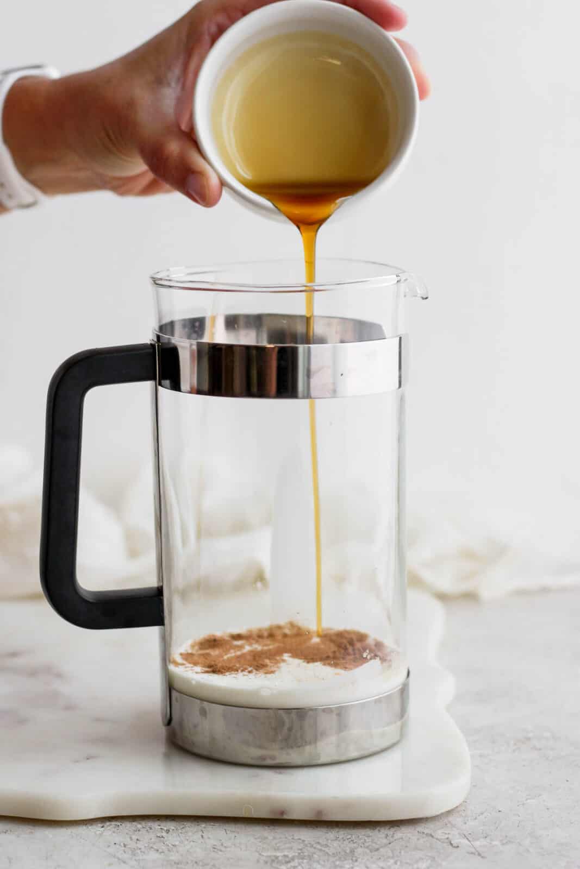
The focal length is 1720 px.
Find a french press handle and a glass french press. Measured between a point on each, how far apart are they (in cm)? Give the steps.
French press handle: at (69, 490), depth ≈ 69.4 cm
Glass french press: at (260, 506), depth ≈ 71.5 cm
Offset in the image plane ≈ 7.7 cm
Depth offset = 71.5 − 69.4 = 2.1 cm
Distance = √(offset in the image plane² + depth offset²) = √(7.7² + 2.1²) = 8.0 cm
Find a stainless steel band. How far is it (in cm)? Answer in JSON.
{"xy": [279, 357], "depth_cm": 66.4}
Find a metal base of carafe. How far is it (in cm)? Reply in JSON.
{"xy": [288, 730], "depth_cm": 68.2}
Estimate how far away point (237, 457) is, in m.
0.702
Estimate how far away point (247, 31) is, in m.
0.697
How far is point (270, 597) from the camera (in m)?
0.726
